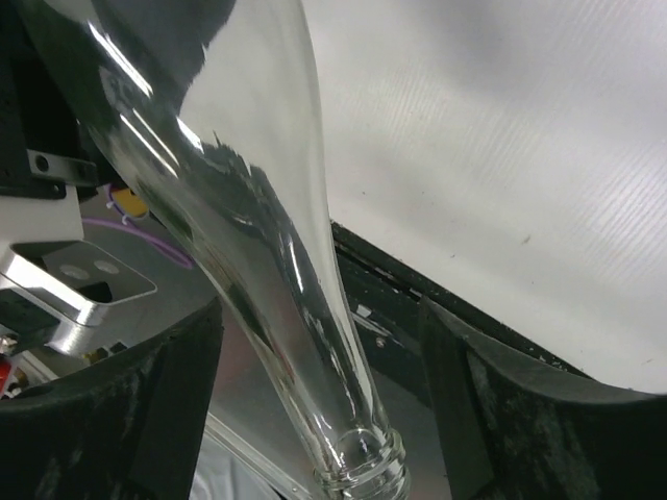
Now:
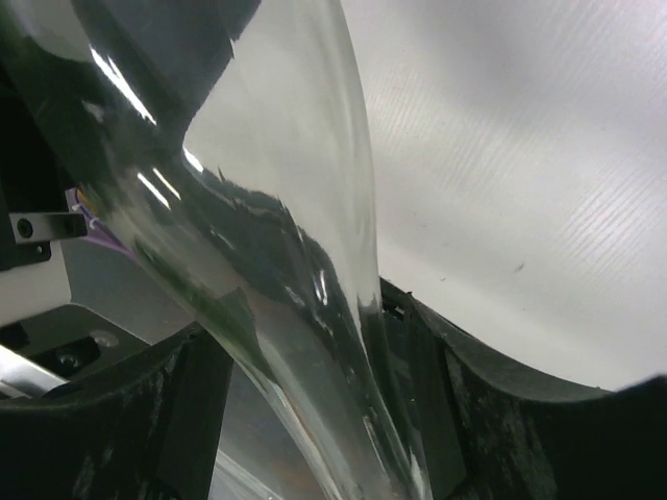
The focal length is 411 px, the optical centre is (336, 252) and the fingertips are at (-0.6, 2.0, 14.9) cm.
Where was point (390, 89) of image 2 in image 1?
[393, 73]
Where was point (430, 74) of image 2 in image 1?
[430, 56]
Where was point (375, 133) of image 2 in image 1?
[382, 114]
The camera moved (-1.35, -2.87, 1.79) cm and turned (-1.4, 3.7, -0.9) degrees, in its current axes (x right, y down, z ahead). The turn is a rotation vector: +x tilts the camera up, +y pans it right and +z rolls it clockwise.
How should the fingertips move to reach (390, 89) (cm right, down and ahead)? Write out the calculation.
Same point in image 1: (393, 73)
Lens distortion: small
With the camera's turn undone = (393, 73) rotated by (1.4, -3.7, 0.9) degrees = (370, 63)
Parallax in y = 63 - 89 = -26 px
Pixels from centre = 63 - 252 = -189 px
Depth = (focal length * move down - pixels from centre * move ahead) / parallax = (411 * (-2.87) - (-189) * 1.79) / (-26) = (-1179.57 - (-338.31)) / (-26) = -841.26 / (-26) = 32.4 cm
Right of the camera ~ 4.3 cm
Down from the camera ~ -13.0 cm
Offset = (right, down, depth) - fingertips = (4.3, -13.0, 32.4) - (-0.6, 2.0, 14.9) = (4.9, -15.0, 17.5) cm
Between the fingers? no
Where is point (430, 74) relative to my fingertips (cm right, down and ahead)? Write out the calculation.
Same point in image 1: (430, 56)
Lens distortion: small
With the camera's turn undone = (430, 56) rotated by (1.4, -3.7, 0.9) degrees = (407, 47)
Parallax in y = 47 - 74 = -27 px
Pixels from centre = 47 - 252 = -205 px
Depth = (focal length * move down - pixels from centre * move ahead) / parallax = (411 * (-2.87) - (-205) * 1.79) / (-27) = (-1179.57 - (-366.95)) / (-27) = -812.62 / (-27) = 30.1 cm
Right of the camera = (x - centre x) * depth / focal length = (430 - 336) * 30.1 / 411 = 6.9 cm
Down from the camera = (y - centre y) * depth / focal length = (74 - 252) * 30.1 / 411 = -13.0 cm
Offset = (right, down, depth) - fingertips = (6.9, -13.0, 30.1) - (-0.6, 2.0, 14.9) = (7.5, -15.0, 15.2) cm
Between the fingers? no
